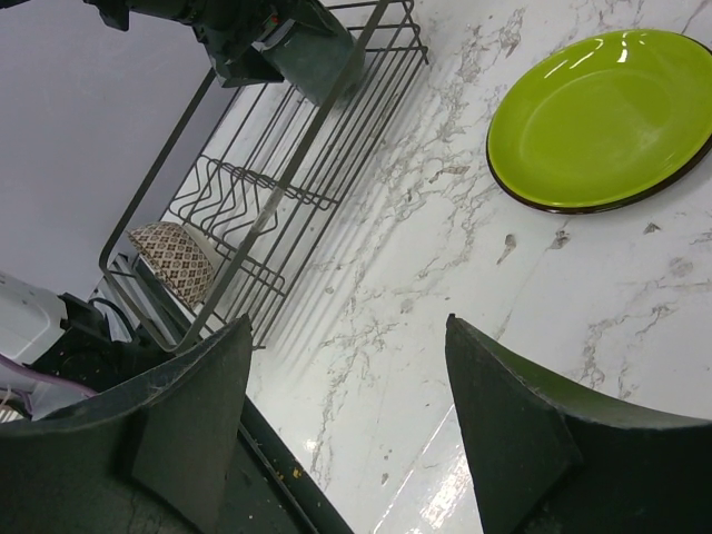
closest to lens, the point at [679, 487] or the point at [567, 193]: point at [679, 487]
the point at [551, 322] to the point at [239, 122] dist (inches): 22.0
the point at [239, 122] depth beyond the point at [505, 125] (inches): 12.5
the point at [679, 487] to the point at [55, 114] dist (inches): 30.8
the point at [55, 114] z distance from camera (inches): 24.5
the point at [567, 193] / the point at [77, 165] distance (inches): 27.2
